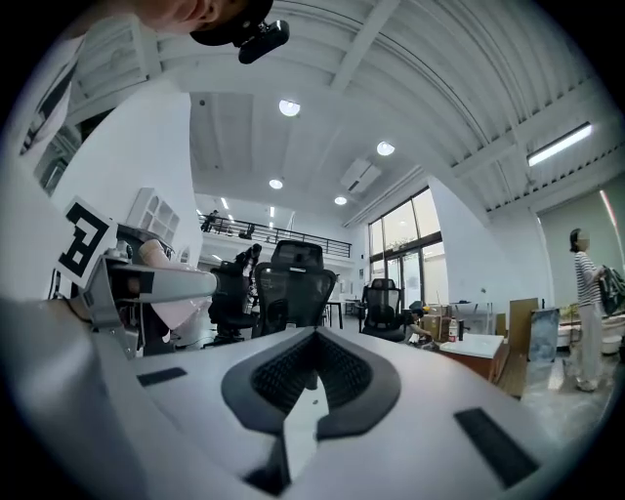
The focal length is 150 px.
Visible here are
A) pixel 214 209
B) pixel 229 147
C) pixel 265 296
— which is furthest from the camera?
pixel 214 209

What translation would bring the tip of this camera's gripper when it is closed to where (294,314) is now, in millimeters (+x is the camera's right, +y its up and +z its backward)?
(-124, -360, -853)

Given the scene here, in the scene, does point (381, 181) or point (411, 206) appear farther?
point (381, 181)

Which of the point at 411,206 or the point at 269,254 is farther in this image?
the point at 269,254

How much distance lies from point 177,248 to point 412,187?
22.771 ft

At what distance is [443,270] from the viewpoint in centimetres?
323.4

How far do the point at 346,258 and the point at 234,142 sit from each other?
6.805 metres

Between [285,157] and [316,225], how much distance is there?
10.852ft

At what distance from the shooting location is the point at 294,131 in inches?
157.51

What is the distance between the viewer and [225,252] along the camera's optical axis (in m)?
5.823

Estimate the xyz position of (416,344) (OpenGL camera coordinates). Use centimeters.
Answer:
(177.4, -155.4, -201.4)

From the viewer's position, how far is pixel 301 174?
5.567 meters

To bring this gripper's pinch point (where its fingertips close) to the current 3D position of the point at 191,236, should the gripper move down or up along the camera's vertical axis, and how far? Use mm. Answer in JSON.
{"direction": "up", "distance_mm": 514}

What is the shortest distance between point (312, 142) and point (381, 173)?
2.707 m

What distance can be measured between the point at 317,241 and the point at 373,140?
15.376 ft

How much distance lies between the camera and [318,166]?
5149 mm

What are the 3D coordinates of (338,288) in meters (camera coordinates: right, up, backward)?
(1.127, -1.571, -6.609)

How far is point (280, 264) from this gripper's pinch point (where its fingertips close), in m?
0.796

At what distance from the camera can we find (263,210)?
21.595 ft

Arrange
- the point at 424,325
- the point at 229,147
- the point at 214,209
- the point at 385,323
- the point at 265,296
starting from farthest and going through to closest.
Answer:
1. the point at 214,209
2. the point at 229,147
3. the point at 424,325
4. the point at 385,323
5. the point at 265,296

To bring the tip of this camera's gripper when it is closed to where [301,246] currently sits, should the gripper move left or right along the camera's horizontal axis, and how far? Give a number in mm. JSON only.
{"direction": "left", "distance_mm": 67}

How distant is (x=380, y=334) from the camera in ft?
4.917

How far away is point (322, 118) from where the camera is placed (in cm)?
351.0

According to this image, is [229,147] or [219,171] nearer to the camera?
[229,147]

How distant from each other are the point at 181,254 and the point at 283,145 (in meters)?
4.703

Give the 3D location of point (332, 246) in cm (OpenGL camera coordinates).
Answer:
(91.3, 37.3, -711.2)

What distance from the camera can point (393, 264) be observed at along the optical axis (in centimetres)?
515.0
